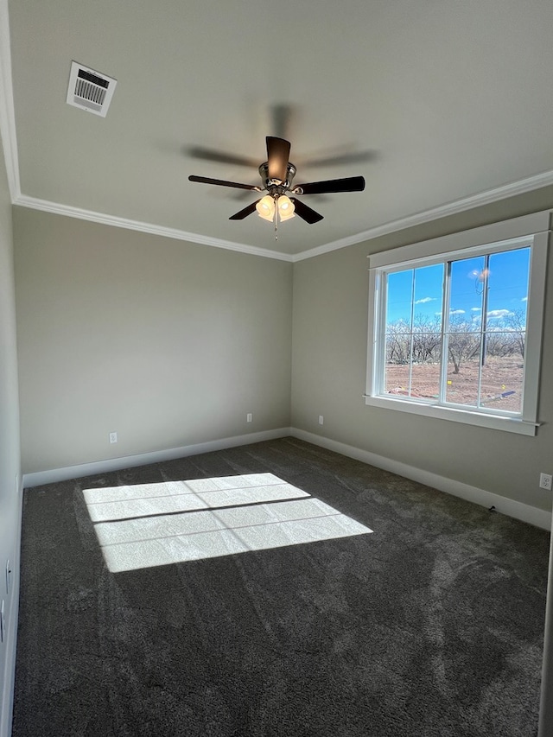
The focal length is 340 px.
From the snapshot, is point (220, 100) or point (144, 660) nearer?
point (144, 660)

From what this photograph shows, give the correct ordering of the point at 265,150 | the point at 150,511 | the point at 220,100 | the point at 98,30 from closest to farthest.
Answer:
1. the point at 98,30
2. the point at 220,100
3. the point at 265,150
4. the point at 150,511

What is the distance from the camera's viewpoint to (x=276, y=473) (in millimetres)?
3760

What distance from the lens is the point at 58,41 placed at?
59.2 inches

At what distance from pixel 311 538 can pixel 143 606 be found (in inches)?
46.5

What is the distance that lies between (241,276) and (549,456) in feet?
12.3

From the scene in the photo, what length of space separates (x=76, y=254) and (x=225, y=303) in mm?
1711

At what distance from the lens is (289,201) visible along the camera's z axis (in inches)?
94.0

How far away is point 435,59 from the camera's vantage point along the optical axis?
5.12ft

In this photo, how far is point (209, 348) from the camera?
4375 mm

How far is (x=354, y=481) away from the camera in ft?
11.6

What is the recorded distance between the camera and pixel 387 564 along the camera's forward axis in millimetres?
2232

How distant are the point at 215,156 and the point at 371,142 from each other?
1043 mm

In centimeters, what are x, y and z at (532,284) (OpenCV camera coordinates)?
(200, -66, 269)

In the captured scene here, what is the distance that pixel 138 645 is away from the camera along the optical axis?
5.32ft

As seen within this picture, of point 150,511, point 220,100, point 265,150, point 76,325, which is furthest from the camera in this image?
point 76,325

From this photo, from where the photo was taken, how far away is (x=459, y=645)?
1.64m

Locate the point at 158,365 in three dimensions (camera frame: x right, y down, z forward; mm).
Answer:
(-1371, -40, 4000)

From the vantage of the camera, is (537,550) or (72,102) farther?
(537,550)

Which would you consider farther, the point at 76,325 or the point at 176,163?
the point at 76,325

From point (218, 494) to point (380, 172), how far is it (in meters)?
3.03

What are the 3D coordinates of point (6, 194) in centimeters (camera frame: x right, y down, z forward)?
(-188, -121, 240)

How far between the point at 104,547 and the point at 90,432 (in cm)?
154
